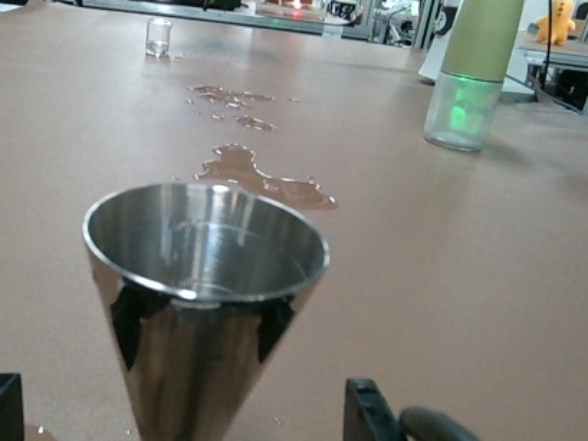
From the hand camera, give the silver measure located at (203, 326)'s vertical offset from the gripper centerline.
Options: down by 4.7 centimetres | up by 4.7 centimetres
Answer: up by 4.7 centimetres
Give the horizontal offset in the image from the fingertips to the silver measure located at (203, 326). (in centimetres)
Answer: right by 0.8 centimetres
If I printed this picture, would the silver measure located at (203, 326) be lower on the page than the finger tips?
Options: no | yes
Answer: no
